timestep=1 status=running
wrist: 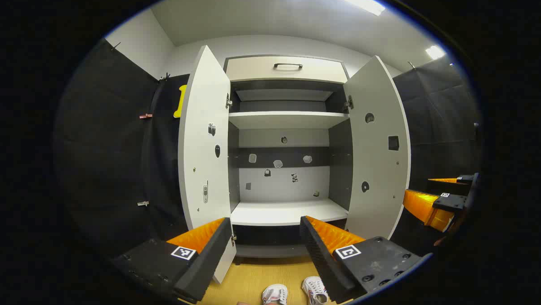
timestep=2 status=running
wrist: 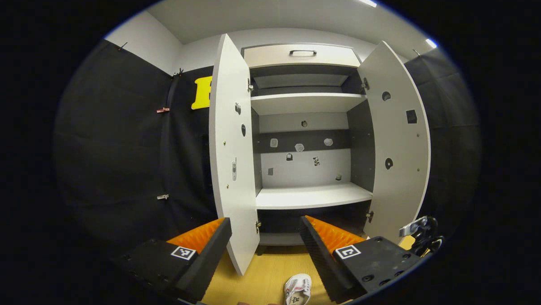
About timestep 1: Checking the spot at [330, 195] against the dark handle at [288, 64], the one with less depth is the dark handle at [288, 64].
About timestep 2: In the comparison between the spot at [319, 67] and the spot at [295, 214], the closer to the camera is the spot at [319, 67].
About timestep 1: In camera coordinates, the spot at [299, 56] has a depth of 19.2 inches.
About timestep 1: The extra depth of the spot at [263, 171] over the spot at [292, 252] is 10.5 inches.
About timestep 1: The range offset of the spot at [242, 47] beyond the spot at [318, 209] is 16.0 inches.
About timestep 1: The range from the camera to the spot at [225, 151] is 18.5 inches.
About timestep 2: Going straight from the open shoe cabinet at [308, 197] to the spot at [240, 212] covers 12.6 inches.
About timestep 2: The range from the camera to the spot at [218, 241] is 4.0 inches.
